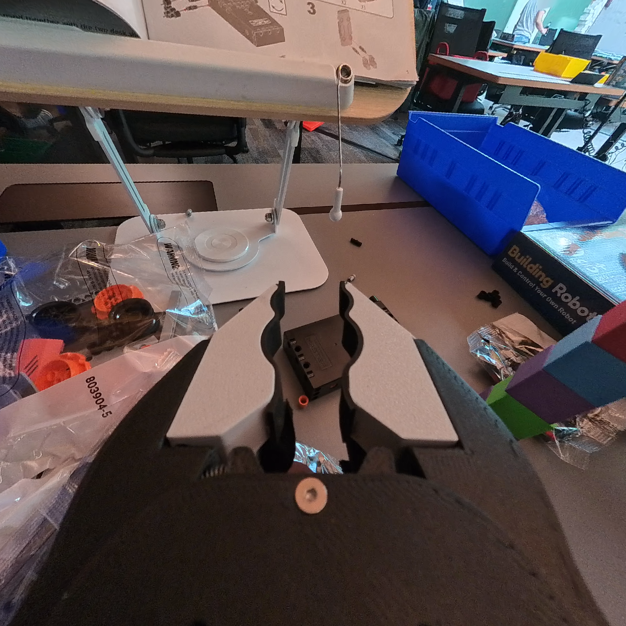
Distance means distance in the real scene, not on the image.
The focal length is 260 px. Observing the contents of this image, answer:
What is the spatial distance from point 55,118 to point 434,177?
2.090 m

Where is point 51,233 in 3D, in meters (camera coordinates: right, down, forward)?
(-0.297, -0.090, 0.298)

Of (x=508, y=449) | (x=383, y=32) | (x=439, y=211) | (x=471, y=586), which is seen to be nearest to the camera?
(x=471, y=586)

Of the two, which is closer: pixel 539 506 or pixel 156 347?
pixel 539 506

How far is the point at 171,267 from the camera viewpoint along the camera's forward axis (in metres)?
0.255

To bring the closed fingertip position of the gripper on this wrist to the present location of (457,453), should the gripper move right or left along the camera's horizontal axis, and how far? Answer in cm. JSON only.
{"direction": "right", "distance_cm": 3.3}

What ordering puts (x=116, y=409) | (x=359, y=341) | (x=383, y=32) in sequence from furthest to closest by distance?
(x=383, y=32) → (x=116, y=409) → (x=359, y=341)

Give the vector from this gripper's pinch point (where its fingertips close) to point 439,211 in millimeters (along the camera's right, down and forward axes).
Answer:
(214, -156, 293)

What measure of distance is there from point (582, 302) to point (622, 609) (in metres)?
0.239

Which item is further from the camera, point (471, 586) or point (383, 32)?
point (383, 32)

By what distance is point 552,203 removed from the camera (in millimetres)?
448

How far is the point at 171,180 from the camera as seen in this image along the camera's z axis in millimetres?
406

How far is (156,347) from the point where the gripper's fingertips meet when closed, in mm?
120

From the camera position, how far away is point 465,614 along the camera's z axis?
3.7 centimetres

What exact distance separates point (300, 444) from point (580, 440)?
224 millimetres

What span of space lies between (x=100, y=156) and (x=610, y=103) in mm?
3601

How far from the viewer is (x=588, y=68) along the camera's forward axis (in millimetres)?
2409

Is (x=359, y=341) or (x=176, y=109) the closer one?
(x=359, y=341)

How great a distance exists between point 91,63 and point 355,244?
28.3cm

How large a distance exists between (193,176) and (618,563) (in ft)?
1.974

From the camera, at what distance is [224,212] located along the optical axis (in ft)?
1.181

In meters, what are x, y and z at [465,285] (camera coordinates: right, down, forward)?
(0.192, -0.034, 0.331)

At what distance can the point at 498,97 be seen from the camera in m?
1.716

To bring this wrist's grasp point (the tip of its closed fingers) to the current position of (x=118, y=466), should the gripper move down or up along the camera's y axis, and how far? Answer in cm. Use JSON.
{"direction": "down", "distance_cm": 4.9}

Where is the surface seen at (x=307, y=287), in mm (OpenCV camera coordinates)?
(-6, -28, 289)

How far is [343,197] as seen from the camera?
44.1 cm

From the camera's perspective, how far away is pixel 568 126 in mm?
2571
